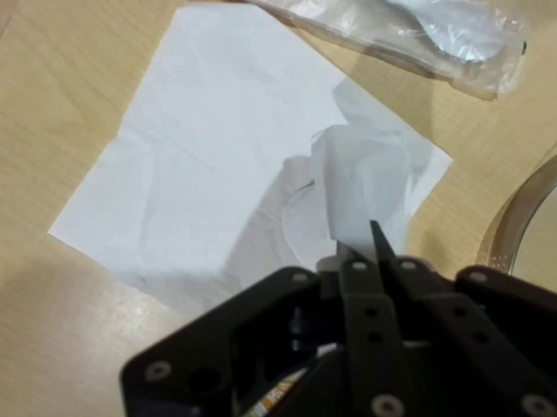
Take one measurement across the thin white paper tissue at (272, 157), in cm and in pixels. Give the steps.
Real size ≈ 20.8 cm
Opposite edges: (182, 313), (328, 62)
Size in pixels = √((328 − 182)² + (313 − 62)²) = 290 px
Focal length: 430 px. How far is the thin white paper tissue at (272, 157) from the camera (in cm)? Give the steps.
Depth = focal length × real size ÷ size in pixels = 430 × 20.8 ÷ 290 = 30.8 cm
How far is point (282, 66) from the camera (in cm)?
27.8
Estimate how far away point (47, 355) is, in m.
0.325
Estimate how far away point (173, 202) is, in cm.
29.8
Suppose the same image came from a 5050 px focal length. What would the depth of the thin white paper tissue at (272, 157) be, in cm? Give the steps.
Depth = focal length × real size ÷ size in pixels = 5050 × 20.8 ÷ 290 = 362.2 cm
